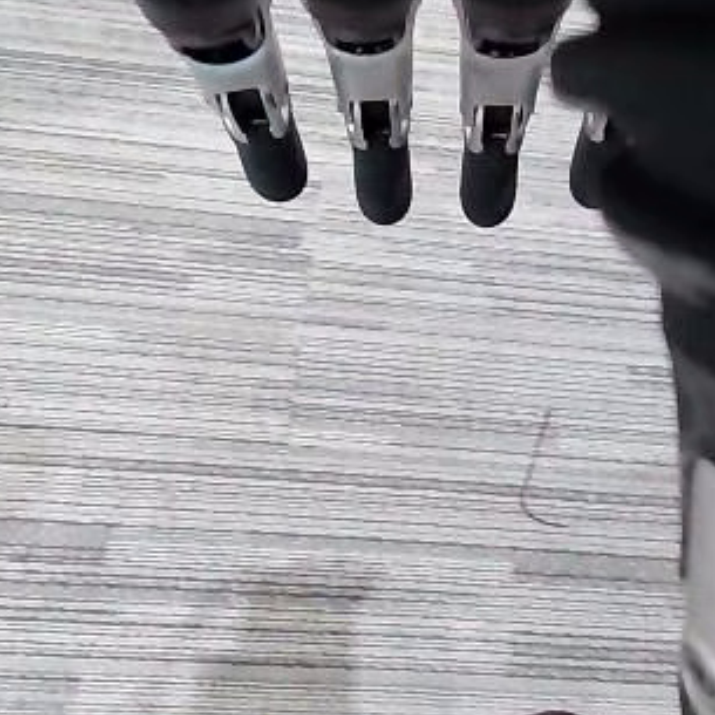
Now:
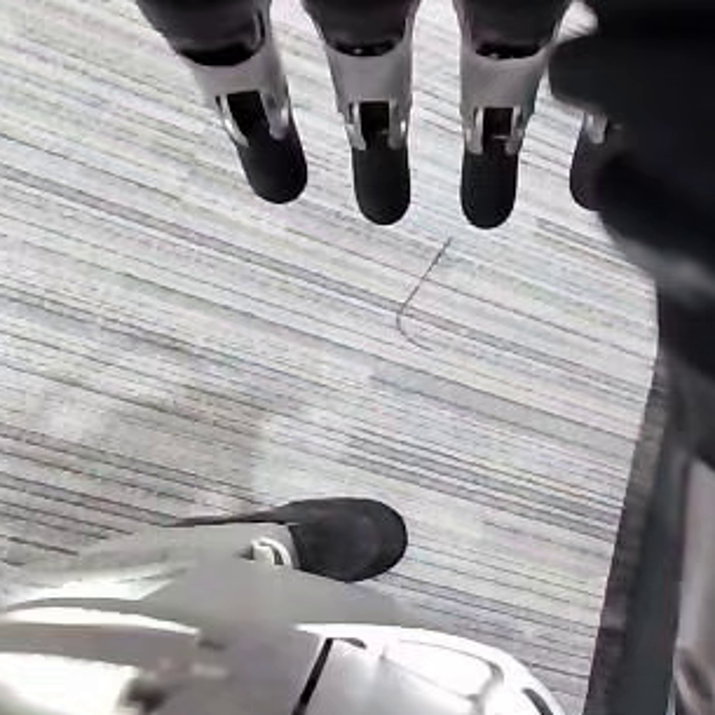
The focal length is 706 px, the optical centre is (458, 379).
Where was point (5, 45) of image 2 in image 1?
[108, 351]
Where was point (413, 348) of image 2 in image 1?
[546, 528]
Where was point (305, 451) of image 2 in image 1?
[469, 672]
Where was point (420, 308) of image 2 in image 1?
[541, 485]
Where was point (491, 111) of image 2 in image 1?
on the gripper
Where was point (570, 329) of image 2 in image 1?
hidden
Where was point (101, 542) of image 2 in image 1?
out of view
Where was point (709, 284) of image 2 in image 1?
on the gripper
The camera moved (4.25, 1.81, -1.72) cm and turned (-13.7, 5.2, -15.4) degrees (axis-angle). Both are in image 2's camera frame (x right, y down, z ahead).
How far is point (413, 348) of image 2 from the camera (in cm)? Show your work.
Match in image 1: (546, 528)
Lens distortion: small
Without the rotation = (546, 528) rotated by (13.7, -5.2, 15.4) degrees = (461, 367)
Parallax in x = 461 - 413 = 48 px
Pixels from centre = 461 - 458 = 3 px
Depth = (focal length · move right - pixels from centre · move ahead) / parallax = (706 · 4.25 - 3 · (-1.72)) / 48 = (3000.5 - (-5.16)) / 48 = 3005.66 / 48 = 62.6 cm
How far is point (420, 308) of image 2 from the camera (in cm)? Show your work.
Match in image 1: (541, 485)
Lens distortion: small
Without the rotation = (541, 485) rotated by (13.7, -5.2, 15.4) degrees = (468, 326)
Parallax in x = 468 - 420 = 48 px
Pixels from centre = 468 - 458 = 10 px
Depth = (focal length · move right - pixels from centre · move ahead) / parallax = (706 · 4.25 - 10 · (-1.72)) / 48 = (3000.5 - (-17.2)) / 48 = 3017.7 / 48 = 62.9 cm
